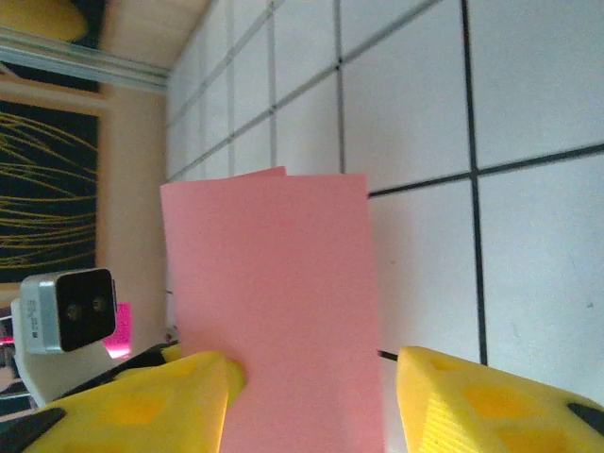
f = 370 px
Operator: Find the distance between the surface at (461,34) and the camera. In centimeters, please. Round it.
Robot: 19 centimetres
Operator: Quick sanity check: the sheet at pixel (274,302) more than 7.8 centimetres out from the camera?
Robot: Yes
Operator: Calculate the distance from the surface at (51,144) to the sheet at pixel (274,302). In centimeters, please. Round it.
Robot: 67 centimetres
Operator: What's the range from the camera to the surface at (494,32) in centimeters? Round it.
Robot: 17 centimetres
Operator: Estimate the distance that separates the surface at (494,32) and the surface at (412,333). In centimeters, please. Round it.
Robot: 16 centimetres
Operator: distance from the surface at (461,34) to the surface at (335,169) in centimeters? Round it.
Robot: 12 centimetres
